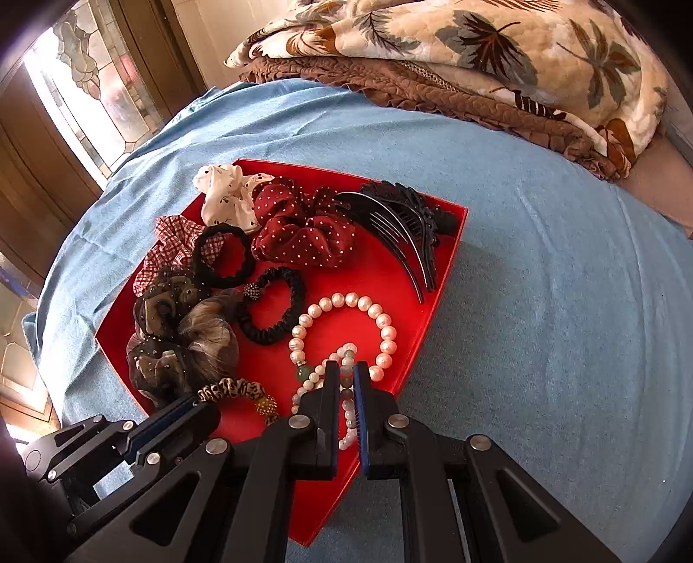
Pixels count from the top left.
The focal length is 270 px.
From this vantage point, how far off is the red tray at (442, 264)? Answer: 16.3 centimetres
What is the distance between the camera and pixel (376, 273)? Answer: 19.1 centimetres
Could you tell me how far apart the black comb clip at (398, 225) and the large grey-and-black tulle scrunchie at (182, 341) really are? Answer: 16.0 centimetres
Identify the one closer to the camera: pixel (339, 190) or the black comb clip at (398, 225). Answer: the black comb clip at (398, 225)
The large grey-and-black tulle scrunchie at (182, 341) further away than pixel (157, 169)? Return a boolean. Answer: false
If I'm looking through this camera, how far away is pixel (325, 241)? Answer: 17.3 centimetres
